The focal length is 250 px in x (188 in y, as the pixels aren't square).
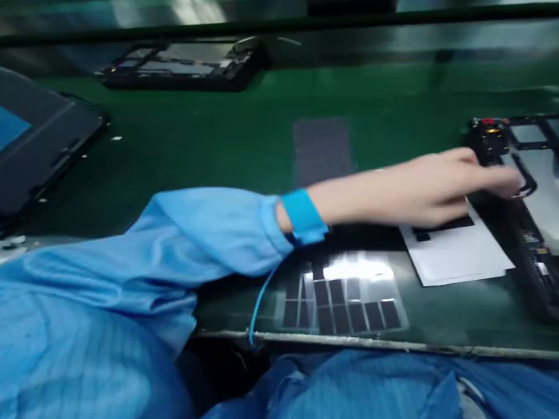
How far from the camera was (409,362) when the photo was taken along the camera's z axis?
0.552 ft

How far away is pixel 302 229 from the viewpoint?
0.547 ft

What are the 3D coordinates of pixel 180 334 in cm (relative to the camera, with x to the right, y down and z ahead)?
(-6.9, 12.1, 19.9)

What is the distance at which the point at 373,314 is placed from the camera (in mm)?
185

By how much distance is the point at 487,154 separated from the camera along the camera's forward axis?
0.696ft

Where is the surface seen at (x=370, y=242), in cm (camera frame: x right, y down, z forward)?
(8.2, 3.9, 21.6)

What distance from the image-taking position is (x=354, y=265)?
0.211 meters

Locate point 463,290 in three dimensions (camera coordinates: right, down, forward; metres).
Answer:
(0.145, 0.085, 0.175)

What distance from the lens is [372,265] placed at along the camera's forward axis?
207 mm

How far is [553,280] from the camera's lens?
140 mm

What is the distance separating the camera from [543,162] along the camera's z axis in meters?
0.197

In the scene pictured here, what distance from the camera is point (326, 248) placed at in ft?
0.742
